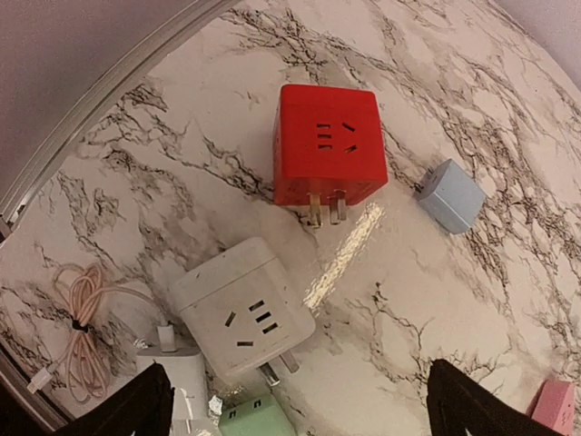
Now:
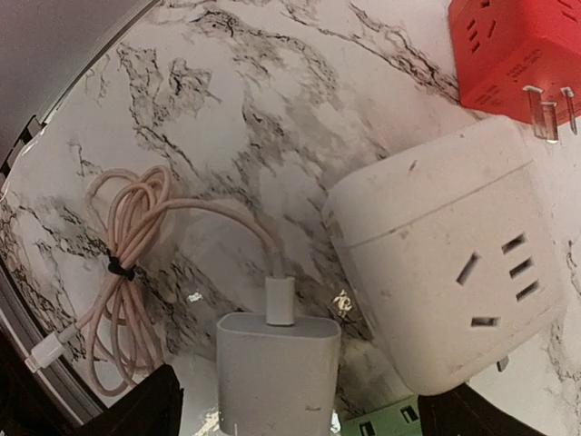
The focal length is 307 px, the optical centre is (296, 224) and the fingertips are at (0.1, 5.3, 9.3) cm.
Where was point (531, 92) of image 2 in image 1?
[311, 196]
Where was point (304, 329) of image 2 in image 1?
[180, 352]
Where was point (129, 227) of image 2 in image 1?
[82, 302]
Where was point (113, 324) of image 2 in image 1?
[78, 361]
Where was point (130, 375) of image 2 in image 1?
[91, 391]
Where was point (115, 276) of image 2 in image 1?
[77, 331]
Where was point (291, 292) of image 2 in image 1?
[172, 333]
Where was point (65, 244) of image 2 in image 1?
[40, 313]
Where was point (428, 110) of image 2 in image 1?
[252, 212]
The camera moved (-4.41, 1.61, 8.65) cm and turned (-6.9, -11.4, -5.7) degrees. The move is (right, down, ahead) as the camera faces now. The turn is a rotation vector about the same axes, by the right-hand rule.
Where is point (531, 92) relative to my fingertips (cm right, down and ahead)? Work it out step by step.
Match in image 1: (311, 196)
Lens distortion: too large to triangulate
Depth ≈ 8.8 cm
Right of the camera ≈ 9.2 cm
Down from the camera ≈ -5.2 cm
Offset = (right, down, depth) − fingertips = (9.2, -5.2, 8.8) − (0.1, 5.3, 9.3) = (9.1, -10.5, -0.5) cm
If I closed now, would that point be between the fingertips? no
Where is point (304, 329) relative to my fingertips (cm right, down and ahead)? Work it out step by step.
Match in image 1: (180, 352)
Lens distortion: too large to triangulate
Depth ≈ 9.9 cm
Right of the camera = (x − centre x) × depth / focal length = (304 − 296) × 9.9 / 307 = 0.3 cm
Down from the camera = (y − centre y) × depth / focal length = (329 − 224) × 9.9 / 307 = 3.4 cm
Offset = (right, down, depth) − fingertips = (0.3, 3.4, 9.9) − (0.1, 5.3, 9.3) = (0.2, -1.9, 0.6) cm
If I closed now, would that point be between the fingertips? maybe
